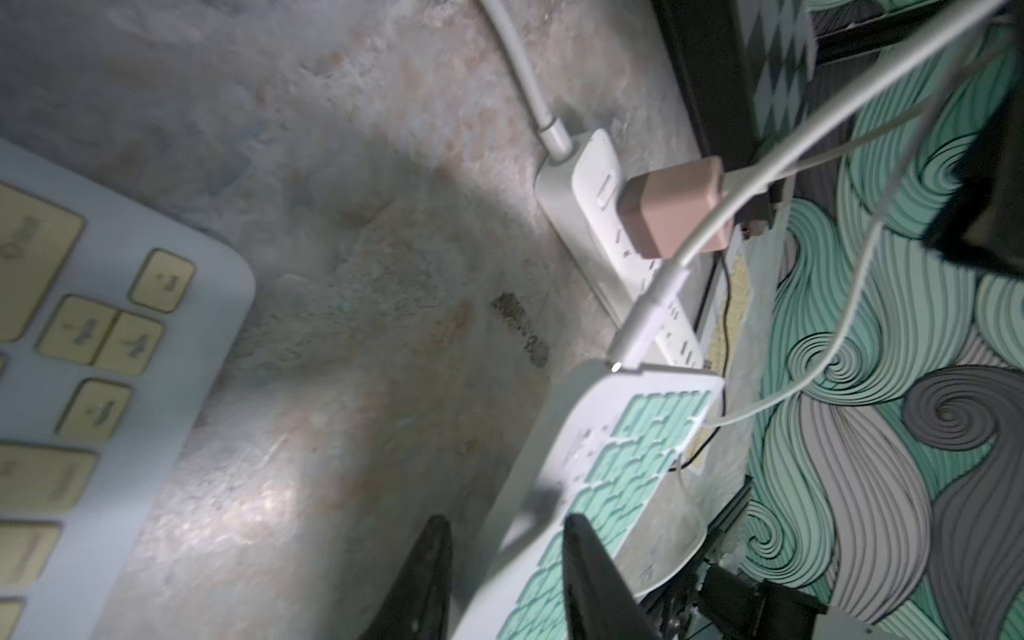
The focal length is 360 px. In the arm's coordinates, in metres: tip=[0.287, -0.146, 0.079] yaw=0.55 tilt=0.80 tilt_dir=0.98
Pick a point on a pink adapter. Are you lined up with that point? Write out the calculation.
Pink adapter: at (673, 208)
Spot straight below the gripper: (388, 436)
Error right in the picture ≈ 0.128 m
Error up in the picture ≈ 0.090 m
Picture right, in the arm's axes = (cos(yaw), sin(yaw)) = (cos(0.55), sin(0.55)) = (0.853, 0.523)
Picture up, in the arm's axes = (-sin(yaw), cos(yaw)) = (-0.523, 0.853)
Move = error right × picture right + error up × picture up = 0.128 × (0.853, 0.523) + 0.090 × (-0.523, 0.853) = (0.062, 0.144) m
Goal = tip + move = (0.287, -0.146) + (0.062, 0.144) = (0.349, -0.002) m
Distance to move = √(0.062² + 0.144²) = 0.157 m
Lined up (within 0.02 m)? 0.157 ≥ 0.02, so no
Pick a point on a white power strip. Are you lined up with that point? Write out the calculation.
White power strip: at (588, 183)
Spot straight below the gripper: (388, 436)
Error right in the picture ≈ 0.100 m
Error up in the picture ≈ 0.102 m
Picture right, in the arm's axes = (cos(yaw), sin(yaw)) = (cos(0.55), sin(0.55)) = (0.853, 0.523)
Picture up, in the arm's axes = (-sin(yaw), cos(yaw)) = (-0.523, 0.853)
Move = error right × picture right + error up × picture up = 0.100 × (0.853, 0.523) + 0.102 × (-0.523, 0.853) = (0.032, 0.139) m
Goal = tip + move = (0.287, -0.146) + (0.032, 0.139) = (0.319, -0.007) m
Distance to move = √(0.032² + 0.139²) = 0.143 m
Lined up (within 0.02 m)? 0.143 ≥ 0.02, so no
